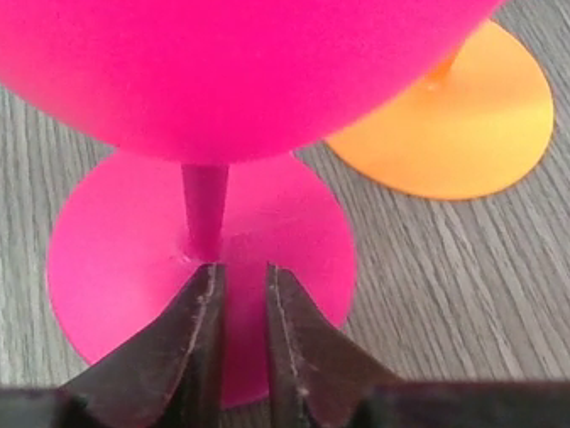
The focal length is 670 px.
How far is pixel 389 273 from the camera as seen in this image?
168mm

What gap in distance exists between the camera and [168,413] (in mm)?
68

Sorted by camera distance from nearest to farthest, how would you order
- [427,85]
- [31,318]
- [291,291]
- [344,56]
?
[344,56], [291,291], [31,318], [427,85]

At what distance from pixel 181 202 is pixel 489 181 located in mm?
83

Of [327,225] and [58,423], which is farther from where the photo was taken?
[327,225]

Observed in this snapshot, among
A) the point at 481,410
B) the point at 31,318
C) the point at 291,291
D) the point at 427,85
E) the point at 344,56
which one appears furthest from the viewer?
the point at 427,85

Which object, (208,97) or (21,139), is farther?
(21,139)

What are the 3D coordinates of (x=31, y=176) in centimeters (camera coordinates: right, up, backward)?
(-6.6, 1.0, -16.9)

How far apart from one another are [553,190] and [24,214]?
0.141m

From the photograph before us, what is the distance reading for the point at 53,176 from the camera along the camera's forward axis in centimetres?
17.0

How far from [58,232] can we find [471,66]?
5.02 inches

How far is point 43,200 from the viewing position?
16.6cm

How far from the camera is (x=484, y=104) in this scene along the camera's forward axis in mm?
194

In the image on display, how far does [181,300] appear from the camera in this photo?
11.9cm

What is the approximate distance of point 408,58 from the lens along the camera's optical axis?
61 mm

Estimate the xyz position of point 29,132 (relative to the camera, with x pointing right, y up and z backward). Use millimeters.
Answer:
(-69, 22, -176)

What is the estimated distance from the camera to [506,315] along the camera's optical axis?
0.166 meters

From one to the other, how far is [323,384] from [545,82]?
0.152 meters

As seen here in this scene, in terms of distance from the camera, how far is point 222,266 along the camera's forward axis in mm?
149

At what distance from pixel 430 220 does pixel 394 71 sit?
0.119 metres

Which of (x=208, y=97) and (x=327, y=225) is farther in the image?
(x=327, y=225)

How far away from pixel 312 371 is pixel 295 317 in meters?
0.024

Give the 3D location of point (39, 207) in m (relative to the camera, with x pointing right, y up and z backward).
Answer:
(-0.062, 0.002, -0.165)
